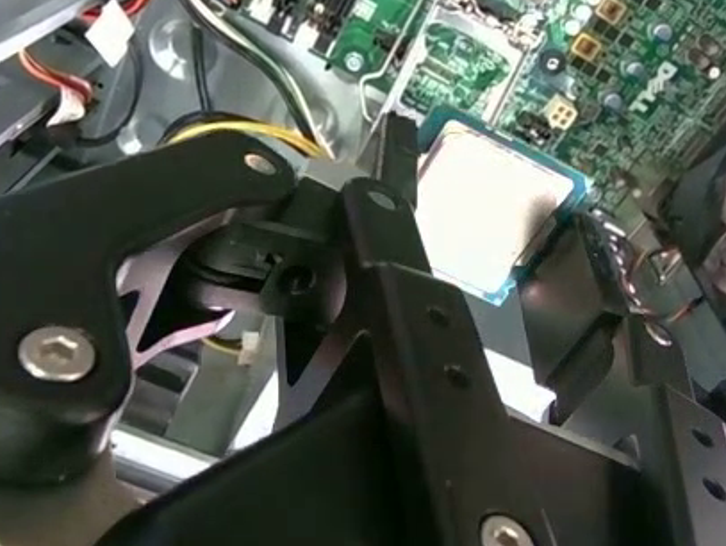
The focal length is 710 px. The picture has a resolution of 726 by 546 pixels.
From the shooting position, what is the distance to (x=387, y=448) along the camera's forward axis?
0.246 ft

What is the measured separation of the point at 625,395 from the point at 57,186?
83 mm

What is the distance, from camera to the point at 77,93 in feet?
0.896

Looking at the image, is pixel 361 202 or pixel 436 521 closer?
pixel 436 521

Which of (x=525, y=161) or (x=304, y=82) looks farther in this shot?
(x=304, y=82)

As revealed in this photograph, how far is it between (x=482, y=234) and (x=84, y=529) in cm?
10.5

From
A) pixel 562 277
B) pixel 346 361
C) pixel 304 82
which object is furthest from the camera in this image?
pixel 304 82

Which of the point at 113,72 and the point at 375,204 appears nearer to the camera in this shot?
the point at 375,204

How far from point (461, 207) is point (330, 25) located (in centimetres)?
17.0

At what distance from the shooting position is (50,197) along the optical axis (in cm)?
8.4

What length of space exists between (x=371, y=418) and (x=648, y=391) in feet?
0.149

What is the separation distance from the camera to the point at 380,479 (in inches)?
2.82

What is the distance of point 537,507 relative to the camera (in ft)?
0.221

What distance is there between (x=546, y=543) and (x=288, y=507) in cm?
2.4

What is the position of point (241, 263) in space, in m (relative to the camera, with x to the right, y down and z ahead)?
(-0.018, -0.002, 0.107)

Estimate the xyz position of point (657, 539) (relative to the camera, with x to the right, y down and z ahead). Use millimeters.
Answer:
(33, 30, 76)

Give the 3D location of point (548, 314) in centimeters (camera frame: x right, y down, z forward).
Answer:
(3.8, 0.9, 14.1)

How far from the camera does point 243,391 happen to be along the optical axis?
0.276 metres

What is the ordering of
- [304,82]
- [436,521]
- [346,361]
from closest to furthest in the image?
[436,521] → [346,361] → [304,82]

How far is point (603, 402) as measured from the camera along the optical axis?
0.362 ft

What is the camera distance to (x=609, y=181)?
0.333m

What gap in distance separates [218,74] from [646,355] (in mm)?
267

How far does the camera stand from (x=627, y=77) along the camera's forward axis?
304mm
